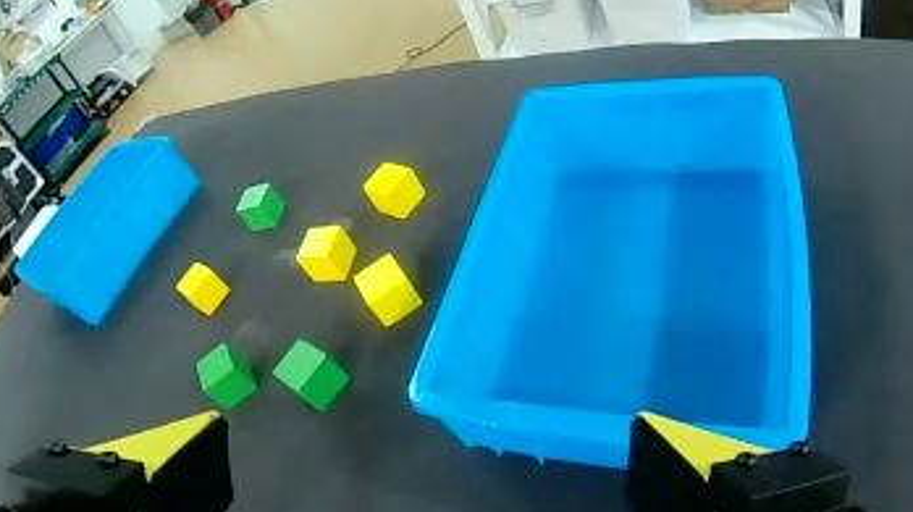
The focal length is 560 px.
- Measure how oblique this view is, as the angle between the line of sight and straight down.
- 45 degrees
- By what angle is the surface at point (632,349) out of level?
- 2 degrees
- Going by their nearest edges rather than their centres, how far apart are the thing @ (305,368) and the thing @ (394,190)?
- 128 mm
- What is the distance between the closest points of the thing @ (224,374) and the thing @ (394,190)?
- 156 mm
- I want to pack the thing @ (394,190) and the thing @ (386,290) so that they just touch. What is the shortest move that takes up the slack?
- 68 mm
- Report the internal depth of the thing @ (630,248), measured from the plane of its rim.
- 71 mm
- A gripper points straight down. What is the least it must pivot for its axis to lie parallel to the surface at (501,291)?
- 2 degrees
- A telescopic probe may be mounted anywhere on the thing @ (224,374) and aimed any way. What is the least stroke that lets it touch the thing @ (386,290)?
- 101 mm
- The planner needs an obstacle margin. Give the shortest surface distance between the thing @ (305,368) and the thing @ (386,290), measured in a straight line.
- 42 mm
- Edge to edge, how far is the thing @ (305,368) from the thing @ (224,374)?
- 41 mm
